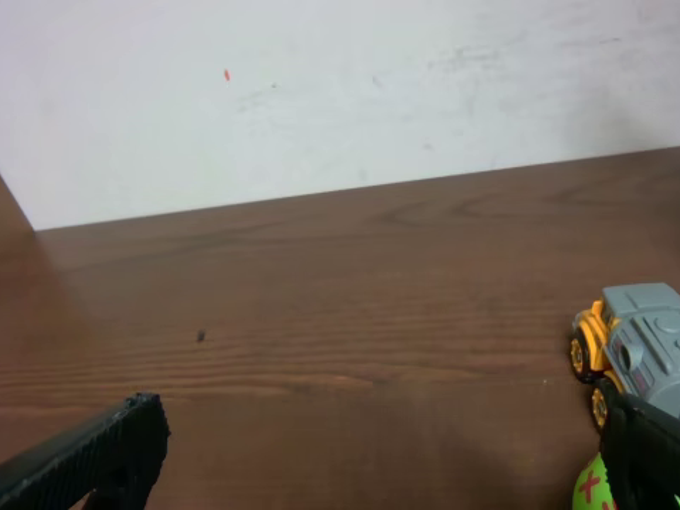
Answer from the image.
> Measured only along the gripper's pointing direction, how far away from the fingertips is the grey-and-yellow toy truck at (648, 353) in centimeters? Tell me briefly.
Something like 11 cm.
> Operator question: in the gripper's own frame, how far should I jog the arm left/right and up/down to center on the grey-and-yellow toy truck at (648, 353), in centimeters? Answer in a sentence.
Move the gripper 14 cm to the right and 7 cm down.
